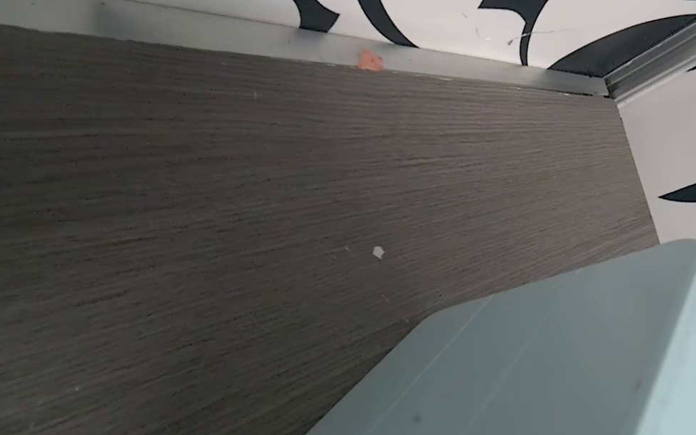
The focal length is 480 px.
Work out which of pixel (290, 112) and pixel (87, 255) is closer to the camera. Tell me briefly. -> Pixel (87, 255) is closest.
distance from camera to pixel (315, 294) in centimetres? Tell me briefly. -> Depth: 25.5 cm.
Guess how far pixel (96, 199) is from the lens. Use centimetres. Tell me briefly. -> I'd estimate 22.2 cm.
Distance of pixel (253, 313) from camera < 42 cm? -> Yep.
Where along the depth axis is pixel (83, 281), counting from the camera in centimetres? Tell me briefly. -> That's 21.0 cm.
